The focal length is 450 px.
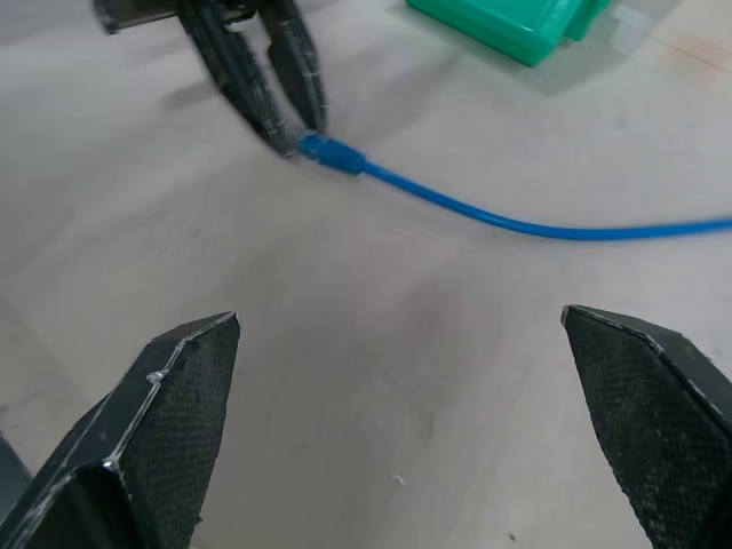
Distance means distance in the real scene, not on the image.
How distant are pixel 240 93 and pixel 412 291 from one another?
104 millimetres

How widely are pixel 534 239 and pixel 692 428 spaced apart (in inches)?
5.13

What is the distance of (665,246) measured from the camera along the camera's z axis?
18.7 centimetres

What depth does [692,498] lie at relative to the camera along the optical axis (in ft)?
0.204

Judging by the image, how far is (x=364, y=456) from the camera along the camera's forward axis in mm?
134

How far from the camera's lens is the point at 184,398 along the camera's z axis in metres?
0.072

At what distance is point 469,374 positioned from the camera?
0.493ft

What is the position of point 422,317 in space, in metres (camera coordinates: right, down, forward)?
(0.023, 0.015, 0.162)

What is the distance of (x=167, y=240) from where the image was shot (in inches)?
6.87

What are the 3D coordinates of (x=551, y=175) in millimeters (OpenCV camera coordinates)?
(88, -45, 206)

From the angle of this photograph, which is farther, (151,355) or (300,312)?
(300,312)

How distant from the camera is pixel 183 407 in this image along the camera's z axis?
0.072m

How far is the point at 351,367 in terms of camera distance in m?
0.149

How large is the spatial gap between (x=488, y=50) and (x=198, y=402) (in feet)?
0.844

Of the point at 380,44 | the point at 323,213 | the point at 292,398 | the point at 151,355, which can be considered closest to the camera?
the point at 151,355

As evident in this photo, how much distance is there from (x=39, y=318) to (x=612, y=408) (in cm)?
17.4

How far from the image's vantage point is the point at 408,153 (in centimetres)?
20.7

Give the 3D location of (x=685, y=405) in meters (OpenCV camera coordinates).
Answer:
(0.046, 0.019, 0.063)

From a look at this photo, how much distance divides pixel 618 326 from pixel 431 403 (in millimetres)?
75

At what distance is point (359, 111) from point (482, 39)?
0.090 meters

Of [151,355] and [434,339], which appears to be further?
[434,339]

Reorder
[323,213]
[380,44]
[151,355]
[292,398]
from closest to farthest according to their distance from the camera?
[151,355] < [292,398] < [323,213] < [380,44]

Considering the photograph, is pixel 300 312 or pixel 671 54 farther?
pixel 671 54
